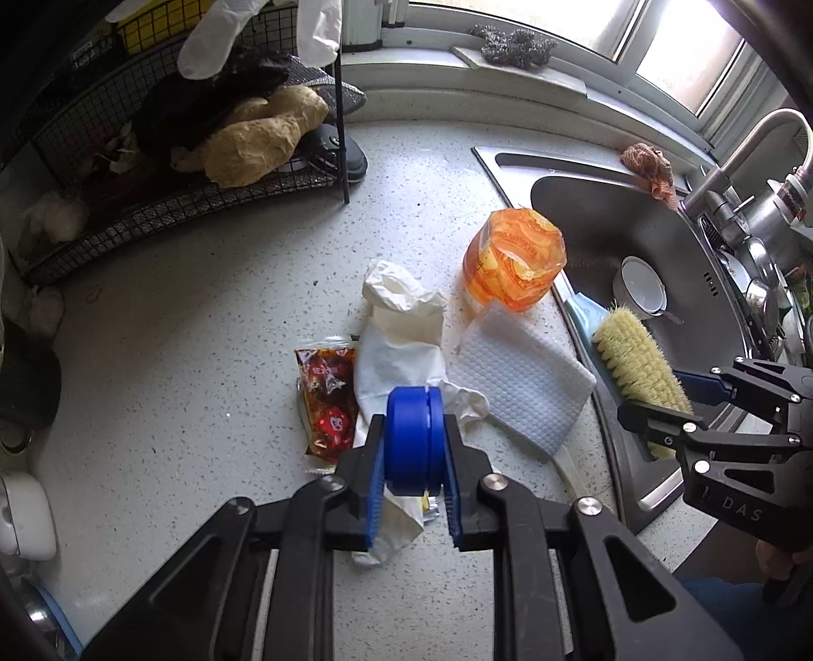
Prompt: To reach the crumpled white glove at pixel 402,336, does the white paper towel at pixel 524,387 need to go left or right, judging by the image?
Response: left

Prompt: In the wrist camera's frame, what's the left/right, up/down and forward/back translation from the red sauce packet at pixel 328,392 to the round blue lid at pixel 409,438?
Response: right: 0.045 m / down: 0.004 m / back: 0.064 m

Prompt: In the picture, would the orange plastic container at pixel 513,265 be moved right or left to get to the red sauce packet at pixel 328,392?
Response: left

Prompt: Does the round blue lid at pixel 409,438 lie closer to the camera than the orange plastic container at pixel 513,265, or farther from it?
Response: closer

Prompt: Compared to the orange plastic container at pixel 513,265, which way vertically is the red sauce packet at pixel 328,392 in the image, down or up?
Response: down

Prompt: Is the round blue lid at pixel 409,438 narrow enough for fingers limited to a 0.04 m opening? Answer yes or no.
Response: yes

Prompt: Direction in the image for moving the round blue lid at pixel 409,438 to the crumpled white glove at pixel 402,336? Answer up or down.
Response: up

